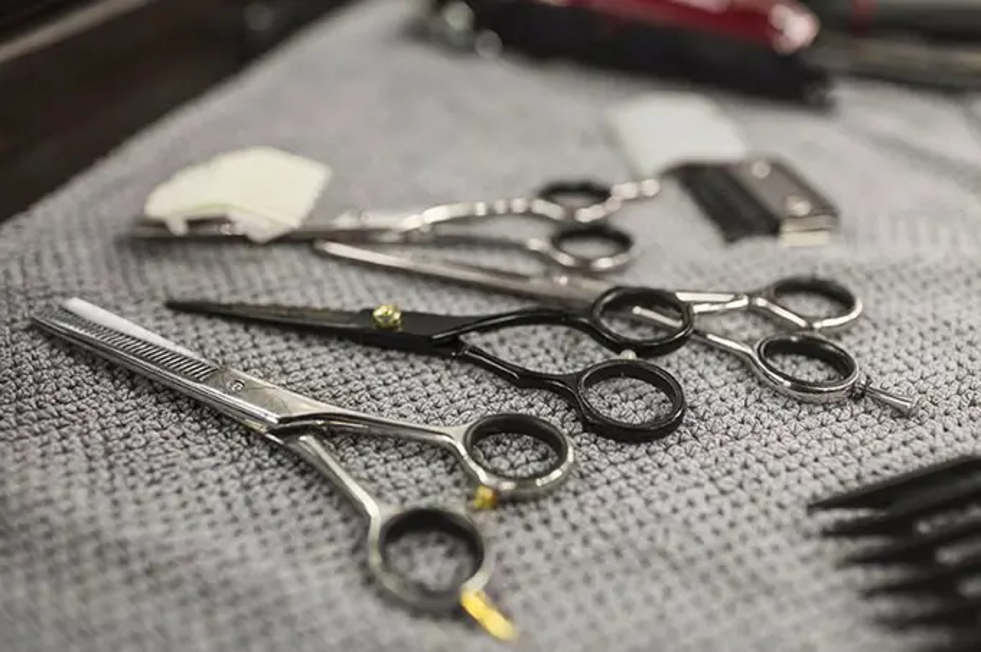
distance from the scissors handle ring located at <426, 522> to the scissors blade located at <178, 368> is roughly 8.5 cm
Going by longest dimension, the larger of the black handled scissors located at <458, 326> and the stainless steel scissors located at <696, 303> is the stainless steel scissors.
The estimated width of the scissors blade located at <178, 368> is 1.1 cm.
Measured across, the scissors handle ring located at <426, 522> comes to 3.0 cm.
